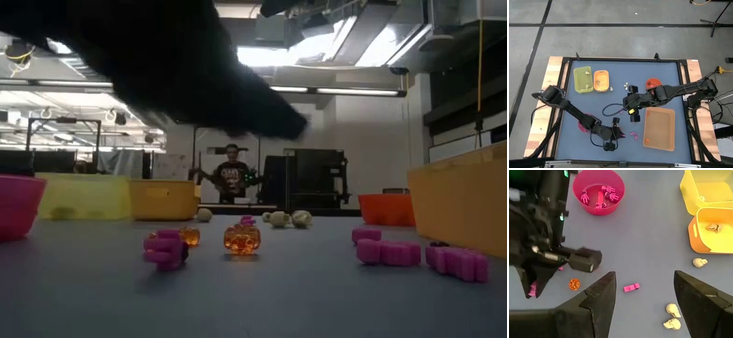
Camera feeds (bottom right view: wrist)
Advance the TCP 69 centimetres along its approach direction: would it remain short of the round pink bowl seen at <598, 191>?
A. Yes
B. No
B

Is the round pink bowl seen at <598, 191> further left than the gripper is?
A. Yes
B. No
A

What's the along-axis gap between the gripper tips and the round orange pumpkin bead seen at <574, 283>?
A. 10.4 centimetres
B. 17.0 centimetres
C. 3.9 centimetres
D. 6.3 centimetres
B

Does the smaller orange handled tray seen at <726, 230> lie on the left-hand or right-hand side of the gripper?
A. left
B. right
B

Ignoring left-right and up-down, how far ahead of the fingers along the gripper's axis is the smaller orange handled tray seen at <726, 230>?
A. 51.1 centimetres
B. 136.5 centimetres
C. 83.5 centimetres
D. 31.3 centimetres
D

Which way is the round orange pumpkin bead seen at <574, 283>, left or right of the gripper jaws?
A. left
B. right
A

